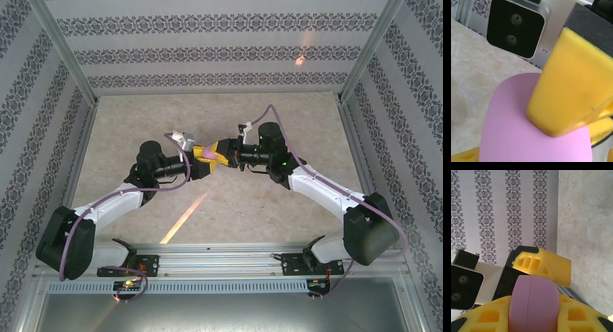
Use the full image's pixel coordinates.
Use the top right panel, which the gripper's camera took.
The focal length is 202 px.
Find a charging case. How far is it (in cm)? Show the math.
Pixel: (533, 149)
Edge pixels: (481, 139), (589, 139)
Span in pixels = 589 - 481 = 108 px
Actual span ≈ 4.2 cm
Distance from the camera = focal length * actual span / span in pixels = 202 * 4.2 / 108 = 7.9 cm
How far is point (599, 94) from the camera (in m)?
0.066
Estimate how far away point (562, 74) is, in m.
0.070
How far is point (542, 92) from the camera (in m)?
0.073
